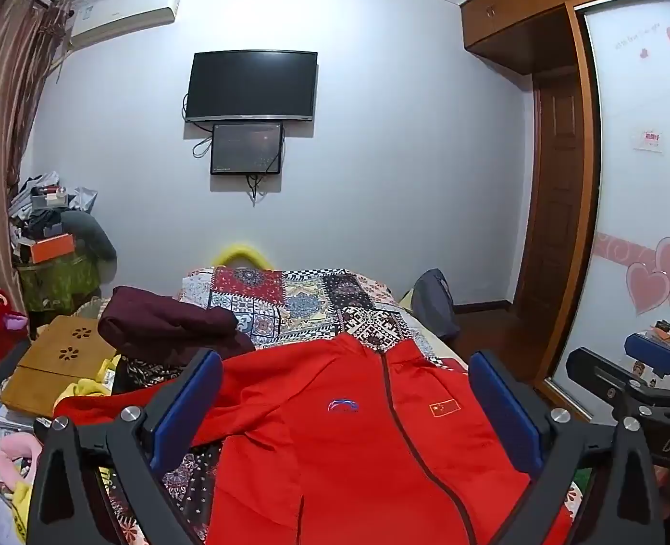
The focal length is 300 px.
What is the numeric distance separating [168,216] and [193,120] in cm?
57.0

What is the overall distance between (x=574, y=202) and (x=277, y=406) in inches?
81.96

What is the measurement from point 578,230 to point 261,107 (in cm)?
166.5

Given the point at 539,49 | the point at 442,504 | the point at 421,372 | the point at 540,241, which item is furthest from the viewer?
the point at 540,241

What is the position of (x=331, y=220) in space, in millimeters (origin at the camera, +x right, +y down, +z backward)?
(-22, -306, -1723)

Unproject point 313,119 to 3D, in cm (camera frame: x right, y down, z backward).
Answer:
(-12.6, -86.0, -150.7)

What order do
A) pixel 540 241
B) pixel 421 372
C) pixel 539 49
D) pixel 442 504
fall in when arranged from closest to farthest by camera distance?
pixel 442 504, pixel 421 372, pixel 539 49, pixel 540 241

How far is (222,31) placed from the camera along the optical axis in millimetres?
1210

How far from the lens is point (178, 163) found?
1.431 meters

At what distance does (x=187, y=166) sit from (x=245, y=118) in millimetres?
429

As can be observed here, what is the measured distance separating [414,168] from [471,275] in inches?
36.60

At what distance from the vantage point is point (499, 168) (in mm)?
1837

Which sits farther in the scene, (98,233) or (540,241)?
(540,241)

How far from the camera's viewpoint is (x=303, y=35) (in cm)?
131.9

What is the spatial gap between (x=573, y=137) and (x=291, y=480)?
229.8 cm

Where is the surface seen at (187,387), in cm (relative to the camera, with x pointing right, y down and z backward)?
(-5.3, 4.1, -9.0)

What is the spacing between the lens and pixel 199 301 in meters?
0.783

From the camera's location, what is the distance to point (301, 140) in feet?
5.049

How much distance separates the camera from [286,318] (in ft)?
2.902

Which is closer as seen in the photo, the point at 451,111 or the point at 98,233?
the point at 98,233

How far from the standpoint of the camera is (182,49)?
1.196 m

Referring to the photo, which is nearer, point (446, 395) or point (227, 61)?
point (446, 395)

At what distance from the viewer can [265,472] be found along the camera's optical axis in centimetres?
33.3
